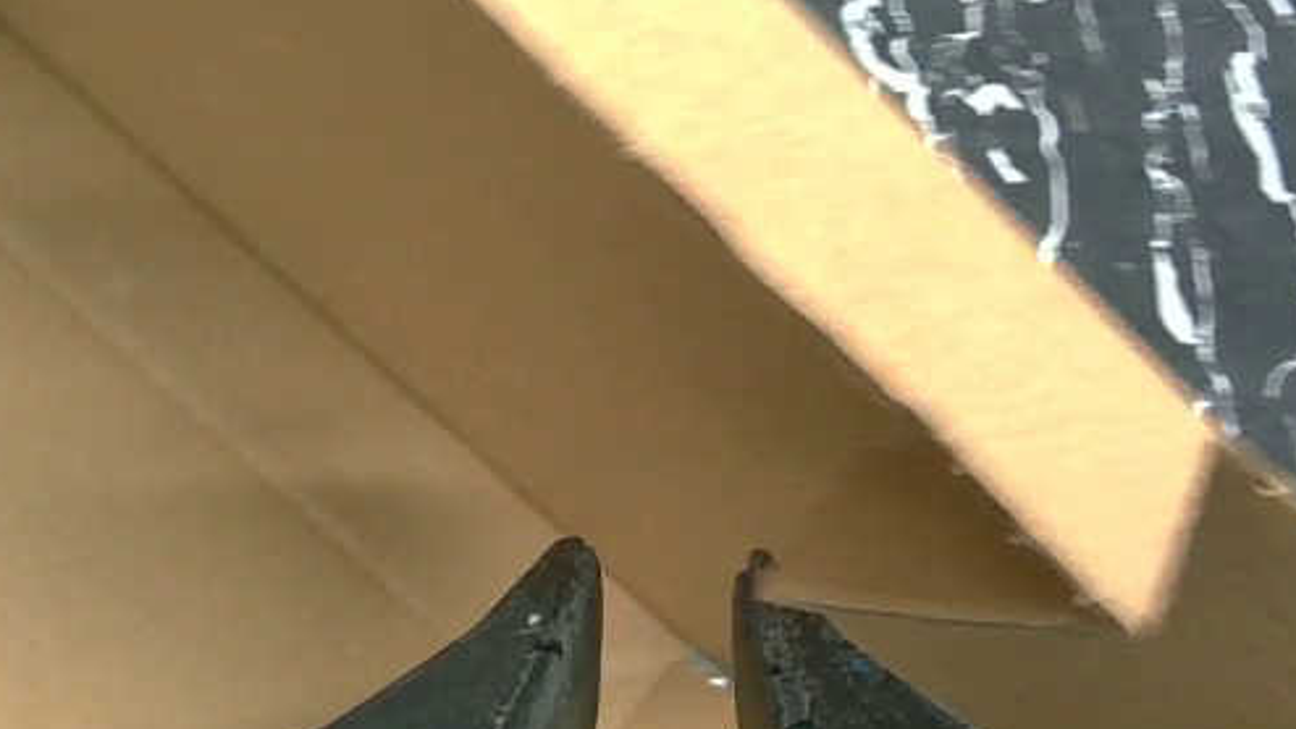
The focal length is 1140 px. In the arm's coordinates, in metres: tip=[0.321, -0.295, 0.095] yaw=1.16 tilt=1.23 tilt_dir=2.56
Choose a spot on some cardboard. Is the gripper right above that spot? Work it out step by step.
Cardboard: pixel (232, 253)
Spot straight below the gripper: (662, 575)
Gap right in the picture ≈ -0.055 m
Gap up in the picture ≈ 0.071 m
Picture right, in the arm's axes = (cos(yaw), sin(yaw)) = (cos(1.16), sin(1.16)) = (0.399, 0.917)
Picture up, in the arm's axes = (-sin(yaw), cos(yaw)) = (-0.917, 0.399)
Move = gap right × picture right + gap up × picture up = -0.055 × (0.399, 0.917) + 0.071 × (-0.917, 0.399) = (-0.087, -0.022) m
Target = tip + move = (0.321, -0.295) + (-0.087, -0.022) = (0.234, -0.317) m
Distance to move = √((-0.087)² + (-0.022)²) = 0.090 m
Lined up (within 0.02 m)? 0.090 ≥ 0.02, so no
